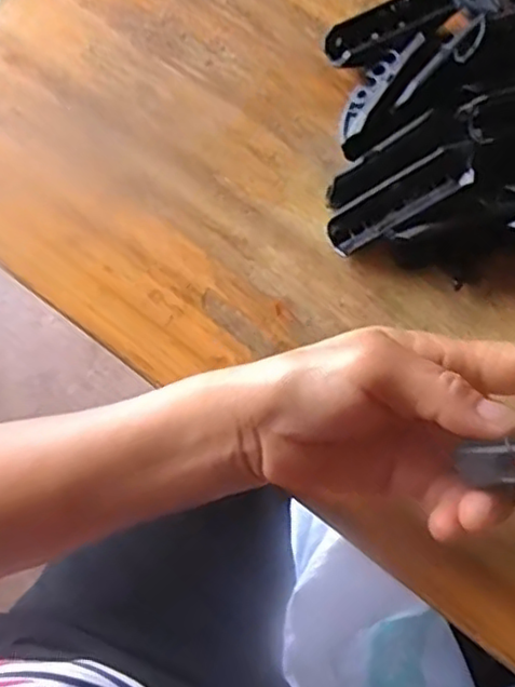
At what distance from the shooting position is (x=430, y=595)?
1.001ft

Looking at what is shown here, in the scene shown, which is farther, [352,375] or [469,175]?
[469,175]

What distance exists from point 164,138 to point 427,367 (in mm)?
207

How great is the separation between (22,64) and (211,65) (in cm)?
10.5

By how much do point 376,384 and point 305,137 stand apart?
17.9cm

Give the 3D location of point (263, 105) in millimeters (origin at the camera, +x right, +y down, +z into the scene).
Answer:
(5, -123, 378)

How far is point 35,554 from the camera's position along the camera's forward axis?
1.078 ft

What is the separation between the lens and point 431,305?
341mm

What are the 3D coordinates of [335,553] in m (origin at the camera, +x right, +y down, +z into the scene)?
(0.051, 0.135, 0.430)

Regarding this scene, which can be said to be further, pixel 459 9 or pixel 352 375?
pixel 459 9

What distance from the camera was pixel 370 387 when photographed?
24.3 centimetres

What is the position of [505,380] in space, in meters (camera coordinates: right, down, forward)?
(0.094, 0.015, 0.255)

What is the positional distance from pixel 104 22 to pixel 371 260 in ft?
0.667

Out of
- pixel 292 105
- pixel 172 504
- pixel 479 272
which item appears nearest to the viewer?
pixel 172 504

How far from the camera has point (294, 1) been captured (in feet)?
1.310

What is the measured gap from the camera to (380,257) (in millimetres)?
343

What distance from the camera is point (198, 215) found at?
1.182 feet

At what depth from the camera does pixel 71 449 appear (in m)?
0.300

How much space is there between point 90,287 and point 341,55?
0.572 ft

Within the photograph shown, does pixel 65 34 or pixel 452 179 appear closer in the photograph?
pixel 452 179

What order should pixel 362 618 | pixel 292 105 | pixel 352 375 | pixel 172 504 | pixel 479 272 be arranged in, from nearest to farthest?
1. pixel 352 375
2. pixel 172 504
3. pixel 479 272
4. pixel 292 105
5. pixel 362 618

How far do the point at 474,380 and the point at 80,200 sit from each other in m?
0.225

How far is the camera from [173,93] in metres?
0.387
